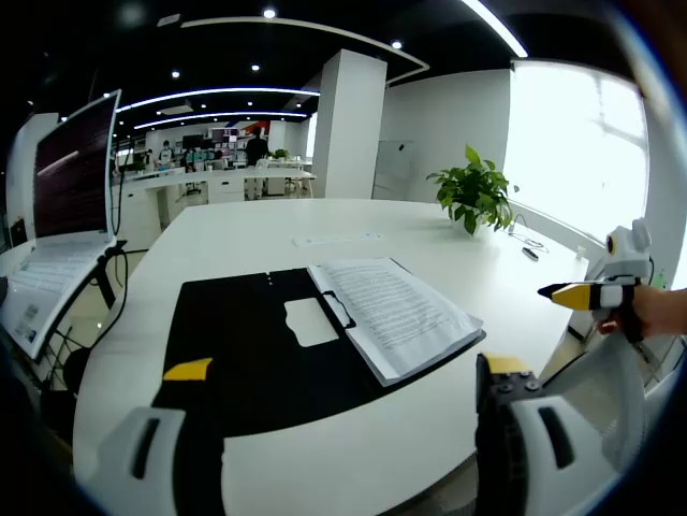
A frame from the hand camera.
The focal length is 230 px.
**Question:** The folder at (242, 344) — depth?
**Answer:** The depth is 0.253 metres.

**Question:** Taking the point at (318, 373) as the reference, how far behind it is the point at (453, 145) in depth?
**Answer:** Close to 2.007 metres.

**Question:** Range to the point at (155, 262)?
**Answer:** Depth: 0.388 metres.

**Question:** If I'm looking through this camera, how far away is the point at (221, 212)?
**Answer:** The depth is 0.729 metres.

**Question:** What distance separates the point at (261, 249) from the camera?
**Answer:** The camera is 0.493 metres from the point at (261, 249).

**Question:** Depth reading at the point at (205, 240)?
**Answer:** Maybe 0.516 metres.

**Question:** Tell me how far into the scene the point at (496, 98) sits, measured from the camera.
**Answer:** It's about 1.579 metres away.

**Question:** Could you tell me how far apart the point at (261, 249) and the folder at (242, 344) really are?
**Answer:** 0.280 metres or so.

